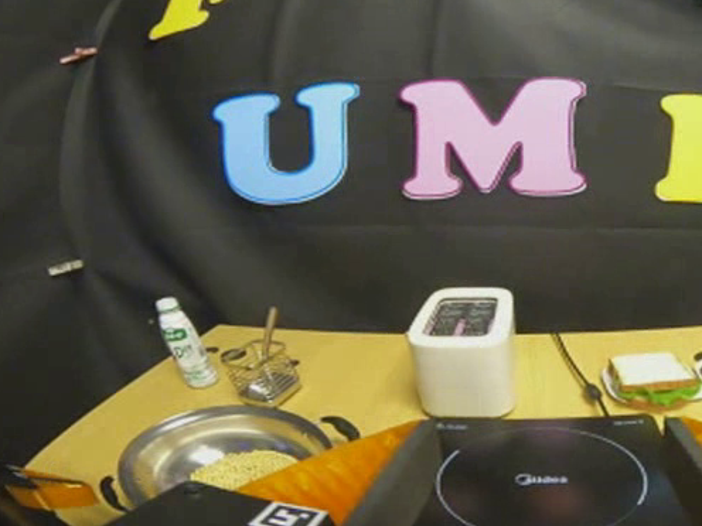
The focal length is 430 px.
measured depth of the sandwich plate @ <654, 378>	16.3 inches
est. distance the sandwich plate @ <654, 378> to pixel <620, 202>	16.7 inches
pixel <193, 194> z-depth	39.6 inches
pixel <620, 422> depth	14.4 inches
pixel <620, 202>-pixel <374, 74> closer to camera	pixel <620, 202>
